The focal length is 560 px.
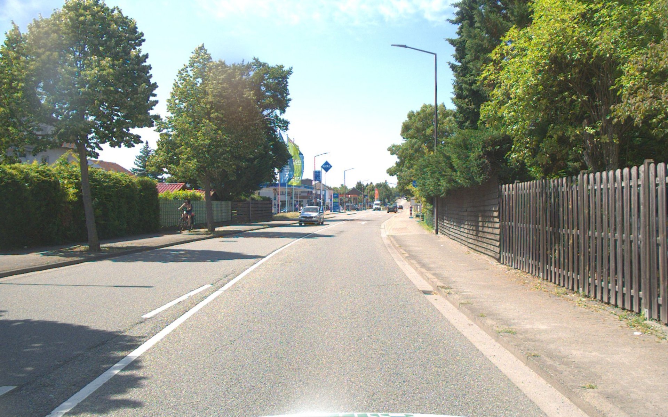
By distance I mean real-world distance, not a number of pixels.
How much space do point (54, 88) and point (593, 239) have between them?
48.9ft

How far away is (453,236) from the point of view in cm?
2298

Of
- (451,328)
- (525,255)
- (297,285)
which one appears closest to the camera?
(451,328)

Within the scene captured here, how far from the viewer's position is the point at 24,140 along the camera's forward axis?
16134 mm

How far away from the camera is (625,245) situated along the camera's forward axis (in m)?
7.62

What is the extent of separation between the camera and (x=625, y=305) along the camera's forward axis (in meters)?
7.64

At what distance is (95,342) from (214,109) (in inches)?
927

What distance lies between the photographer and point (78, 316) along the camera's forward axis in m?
7.30

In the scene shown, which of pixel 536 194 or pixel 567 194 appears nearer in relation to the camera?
pixel 567 194

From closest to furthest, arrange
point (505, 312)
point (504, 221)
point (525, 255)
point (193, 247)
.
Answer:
point (505, 312) < point (525, 255) < point (504, 221) < point (193, 247)

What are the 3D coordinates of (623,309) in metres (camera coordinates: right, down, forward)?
(3.72, 1.31, 7.36)

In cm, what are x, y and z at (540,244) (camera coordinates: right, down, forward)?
(393, 72, 1096)

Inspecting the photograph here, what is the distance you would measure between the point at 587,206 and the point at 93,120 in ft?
54.1

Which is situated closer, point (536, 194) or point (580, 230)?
point (580, 230)

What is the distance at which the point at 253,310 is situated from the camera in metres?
7.92

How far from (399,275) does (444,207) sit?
14384mm

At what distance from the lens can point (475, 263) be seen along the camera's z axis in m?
13.6

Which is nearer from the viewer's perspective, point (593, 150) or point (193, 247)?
point (593, 150)

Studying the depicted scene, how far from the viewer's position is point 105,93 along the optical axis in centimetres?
1589

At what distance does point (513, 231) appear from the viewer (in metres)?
12.8

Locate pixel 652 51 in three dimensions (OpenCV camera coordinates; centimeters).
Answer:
(433, -202, 777)

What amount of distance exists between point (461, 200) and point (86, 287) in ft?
45.7

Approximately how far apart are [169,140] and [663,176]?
82.1ft
